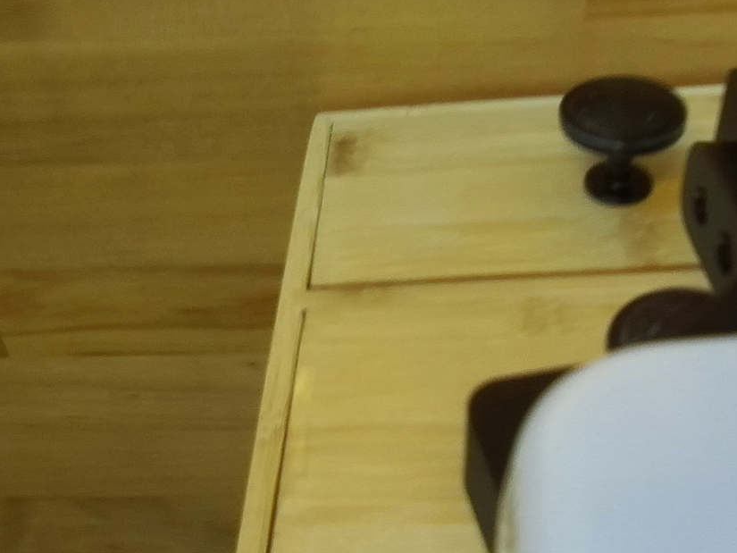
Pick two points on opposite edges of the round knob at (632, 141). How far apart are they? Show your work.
True size ≈ 3.1 cm
Opposite edges: (607, 76), (650, 189)
Apparent size = sqrt((650 - 607)^2 + (189 - 76)^2) = 121 px
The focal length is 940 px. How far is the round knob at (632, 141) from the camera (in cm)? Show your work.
Depth = focal length * true size / apparent size = 940 * 3.1 / 121 = 24.1 cm
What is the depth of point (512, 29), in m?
0.27
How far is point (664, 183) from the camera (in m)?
0.24
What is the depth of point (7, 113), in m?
0.29
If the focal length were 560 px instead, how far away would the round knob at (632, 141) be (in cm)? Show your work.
Depth = focal length * true size / apparent size = 560 * 3.1 / 121 = 14.3 cm
